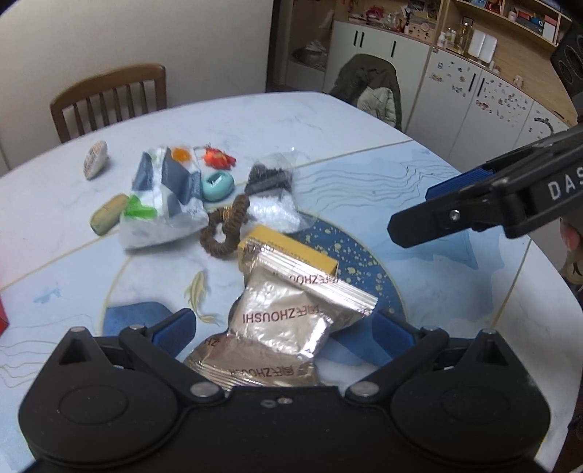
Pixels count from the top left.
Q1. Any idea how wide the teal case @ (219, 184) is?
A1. Roughly 3.5 centimetres

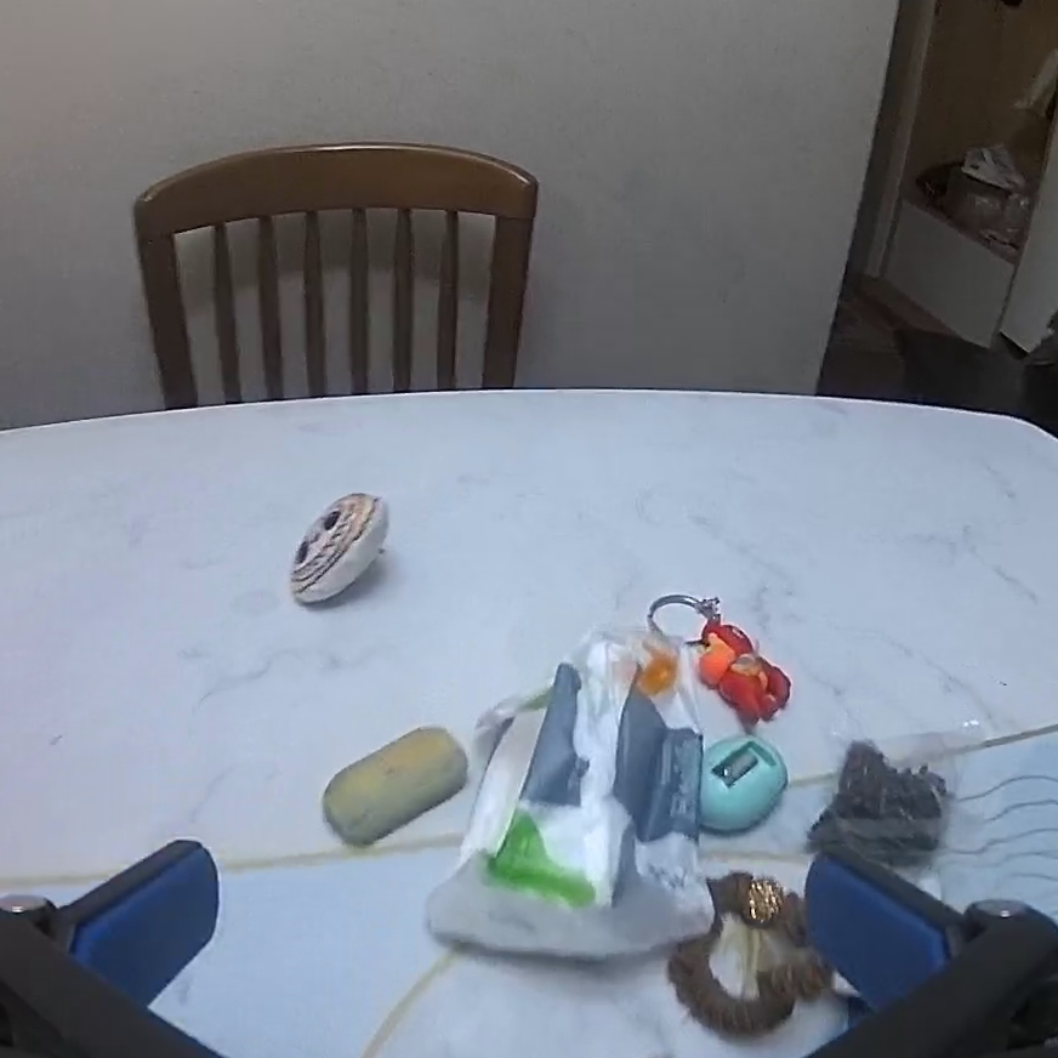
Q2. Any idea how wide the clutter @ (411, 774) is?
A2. Roughly 2.6 centimetres

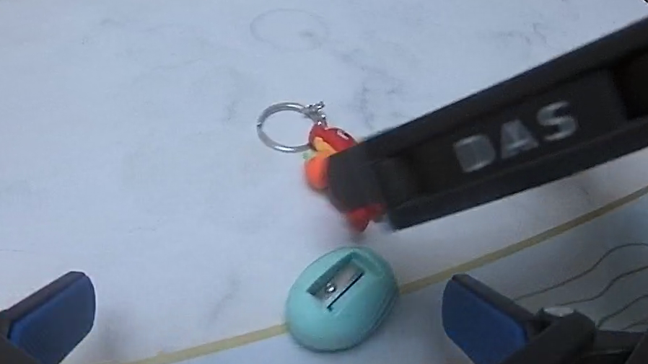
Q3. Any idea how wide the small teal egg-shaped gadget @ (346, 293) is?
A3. Roughly 4.0 centimetres

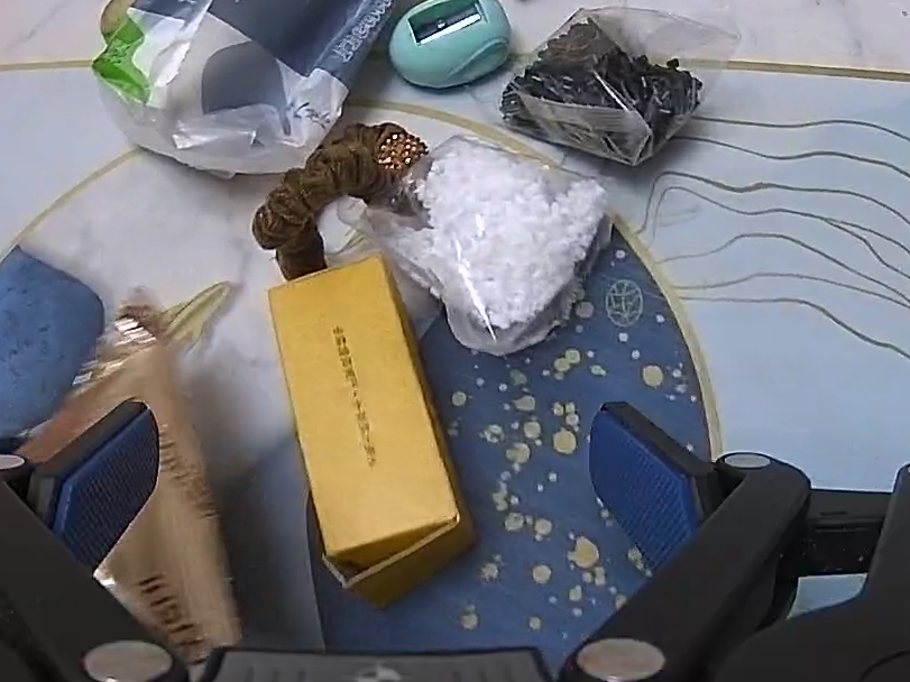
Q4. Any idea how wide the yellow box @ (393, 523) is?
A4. Roughly 3.1 centimetres

